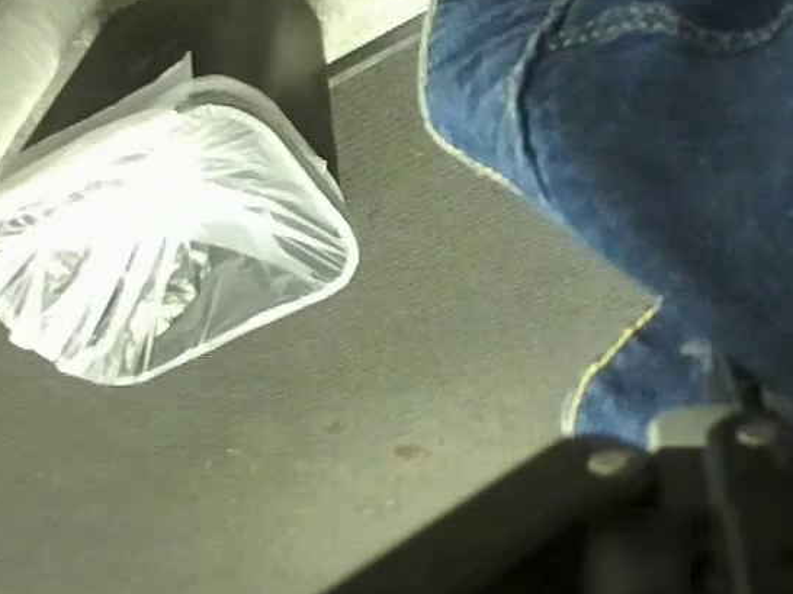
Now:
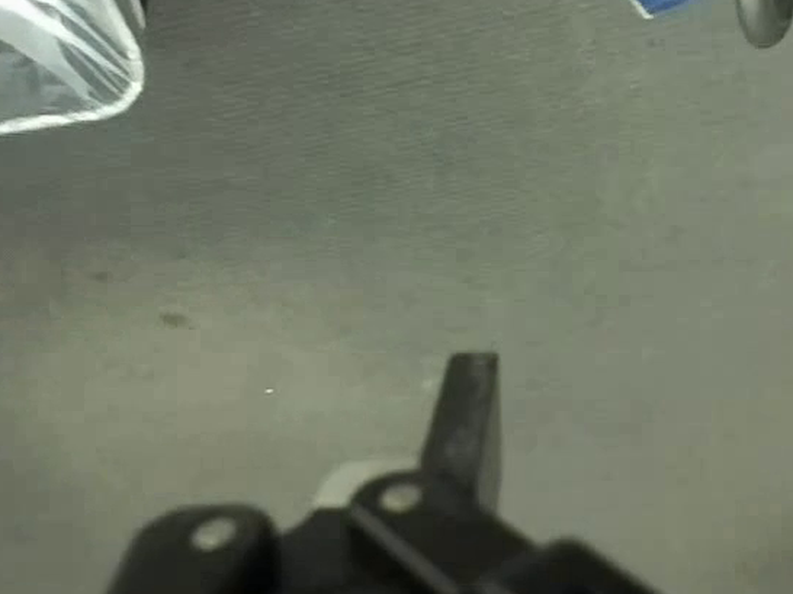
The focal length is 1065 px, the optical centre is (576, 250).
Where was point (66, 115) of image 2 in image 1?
[298, 300]
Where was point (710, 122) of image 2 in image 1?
out of view
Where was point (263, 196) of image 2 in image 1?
[460, 318]
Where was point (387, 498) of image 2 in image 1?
on the gripper
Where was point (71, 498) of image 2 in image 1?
out of view
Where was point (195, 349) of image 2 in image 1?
[429, 474]
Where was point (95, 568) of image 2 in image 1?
out of view
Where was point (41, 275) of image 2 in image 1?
[280, 439]
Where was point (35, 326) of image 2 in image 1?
[284, 486]
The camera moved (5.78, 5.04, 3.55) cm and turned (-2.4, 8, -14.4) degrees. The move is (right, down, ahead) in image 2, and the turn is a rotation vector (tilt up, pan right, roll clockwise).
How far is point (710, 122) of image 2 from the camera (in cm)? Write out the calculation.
Match in image 1: out of view, so can't triangulate
Depth ≈ 188.7 cm
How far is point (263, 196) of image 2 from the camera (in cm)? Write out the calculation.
Match in image 1: (460, 318)
Lens distortion: small
Without the rotation = (460, 318) rotated by (2.4, -8, 14.4) degrees = (300, 224)
Shift in x = 300 − 263 = 37 px
Pixels from centre = 300 − 576 = -276 px
Depth = (focal length × move right − pixels from centre × move ahead) / shift = (1065 × 5.78 − (-276) × 3.55) / 37 = (6155.7 − (-979.8)) / 37 = 7135.5 / 37 = 192.9 cm
